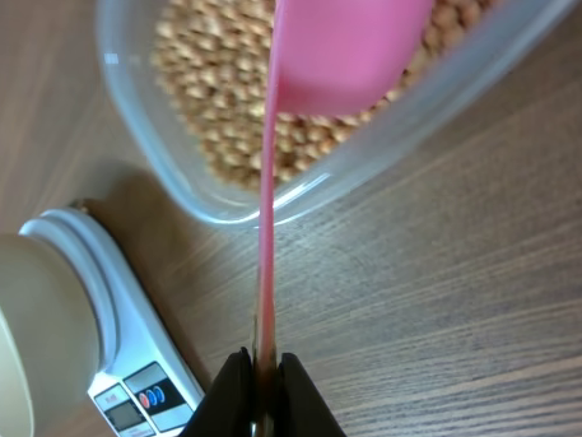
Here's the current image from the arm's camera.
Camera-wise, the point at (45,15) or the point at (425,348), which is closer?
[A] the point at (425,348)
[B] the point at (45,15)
[A] the point at (425,348)
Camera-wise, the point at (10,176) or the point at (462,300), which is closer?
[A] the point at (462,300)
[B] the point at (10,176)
[A] the point at (462,300)
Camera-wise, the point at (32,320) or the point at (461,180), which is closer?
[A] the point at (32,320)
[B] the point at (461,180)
[B] the point at (461,180)
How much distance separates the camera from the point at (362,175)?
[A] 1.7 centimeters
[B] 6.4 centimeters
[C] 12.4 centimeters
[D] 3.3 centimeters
[C] 12.4 centimeters
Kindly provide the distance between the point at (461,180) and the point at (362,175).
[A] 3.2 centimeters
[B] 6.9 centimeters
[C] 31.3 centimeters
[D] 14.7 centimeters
[B] 6.9 centimeters
